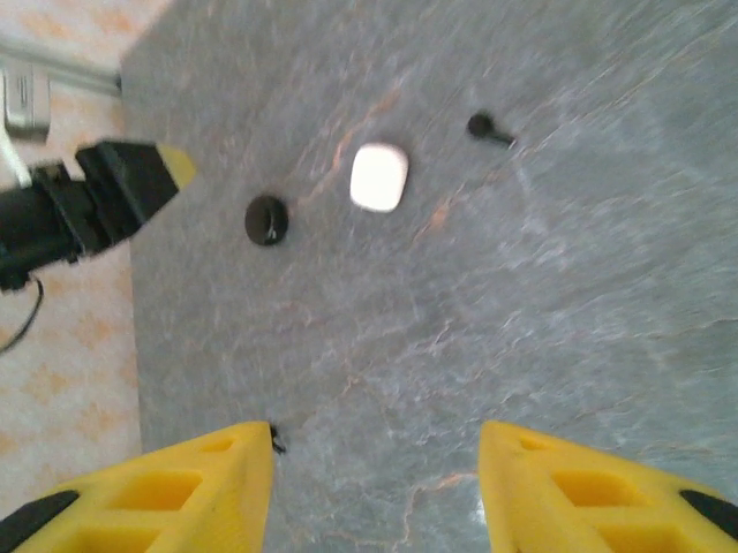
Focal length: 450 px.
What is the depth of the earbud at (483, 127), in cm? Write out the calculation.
Physical size ≈ 2.7 cm
Endpoints: (471, 116), (503, 146)
Apparent size = √((503 - 471)² + (146 - 116)²) = 44 px
Depth = focal length · physical size / apparent size = 450 · 2.7 / 44 = 27.6 cm
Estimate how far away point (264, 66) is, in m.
0.437
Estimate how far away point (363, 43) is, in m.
0.350
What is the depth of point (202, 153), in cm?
51.8
